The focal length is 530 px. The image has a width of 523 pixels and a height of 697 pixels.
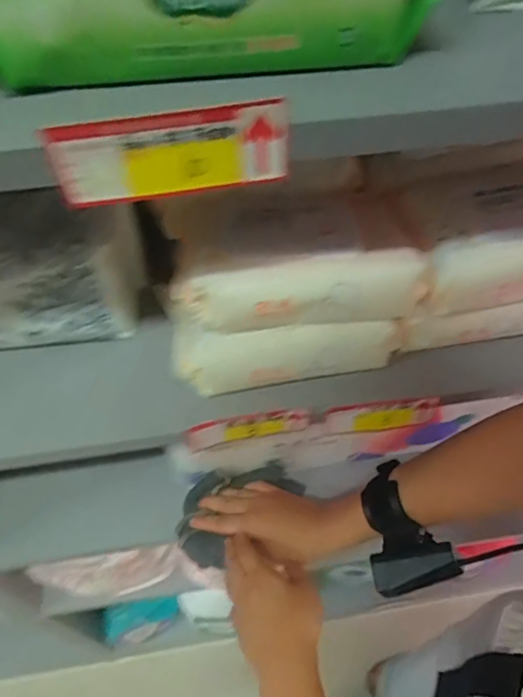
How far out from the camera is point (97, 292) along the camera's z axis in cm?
39.2

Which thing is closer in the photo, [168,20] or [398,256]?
[168,20]

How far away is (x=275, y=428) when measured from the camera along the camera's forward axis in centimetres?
40.8

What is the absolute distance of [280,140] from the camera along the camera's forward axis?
21.3cm

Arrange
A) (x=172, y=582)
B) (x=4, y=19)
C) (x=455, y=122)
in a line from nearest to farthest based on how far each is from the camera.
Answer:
(x=4, y=19), (x=455, y=122), (x=172, y=582)

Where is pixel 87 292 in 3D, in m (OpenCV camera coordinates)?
(-0.126, -0.041, 0.388)

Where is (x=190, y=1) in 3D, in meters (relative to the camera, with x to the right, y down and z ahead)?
(-0.026, -0.127, 0.195)

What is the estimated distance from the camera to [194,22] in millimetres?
201

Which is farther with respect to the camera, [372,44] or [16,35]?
[372,44]

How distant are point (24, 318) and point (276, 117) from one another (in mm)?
274

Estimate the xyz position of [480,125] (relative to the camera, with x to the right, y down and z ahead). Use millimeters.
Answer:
(91, -93, 222)

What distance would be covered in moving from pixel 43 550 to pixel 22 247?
0.367 m

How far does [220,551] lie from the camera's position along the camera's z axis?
0.545 metres

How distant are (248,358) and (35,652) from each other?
1.164 metres

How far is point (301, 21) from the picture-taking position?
8.18 inches

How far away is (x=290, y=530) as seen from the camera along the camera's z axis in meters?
0.509

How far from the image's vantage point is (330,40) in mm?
216

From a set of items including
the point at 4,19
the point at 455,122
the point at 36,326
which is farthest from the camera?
the point at 36,326

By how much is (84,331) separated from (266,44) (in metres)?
0.275

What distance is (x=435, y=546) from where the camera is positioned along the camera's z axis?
436 millimetres

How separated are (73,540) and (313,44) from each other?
549 mm

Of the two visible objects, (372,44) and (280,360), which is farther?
(280,360)

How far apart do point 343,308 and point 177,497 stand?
0.347 metres
